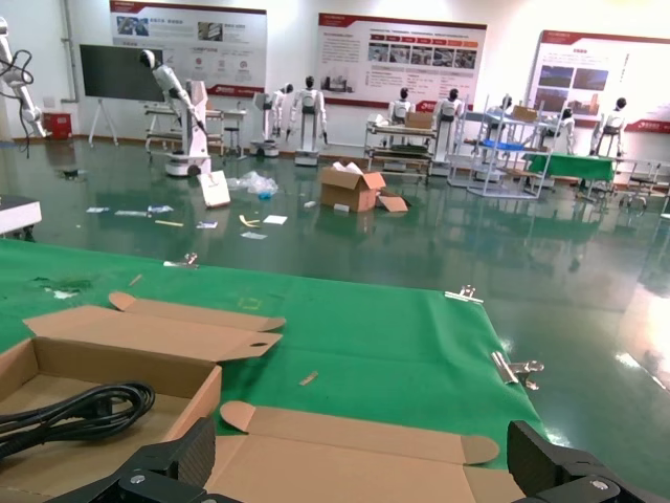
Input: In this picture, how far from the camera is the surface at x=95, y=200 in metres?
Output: 4.08 meters.
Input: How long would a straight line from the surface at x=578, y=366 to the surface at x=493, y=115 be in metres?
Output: 4.22 meters.
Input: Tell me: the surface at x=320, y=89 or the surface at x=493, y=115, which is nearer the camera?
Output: The surface at x=493, y=115.
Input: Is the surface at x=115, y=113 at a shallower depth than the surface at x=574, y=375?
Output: Nope.
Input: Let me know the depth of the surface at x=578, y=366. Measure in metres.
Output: 1.97 meters.
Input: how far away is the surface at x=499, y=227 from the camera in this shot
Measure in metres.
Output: 4.20 meters.
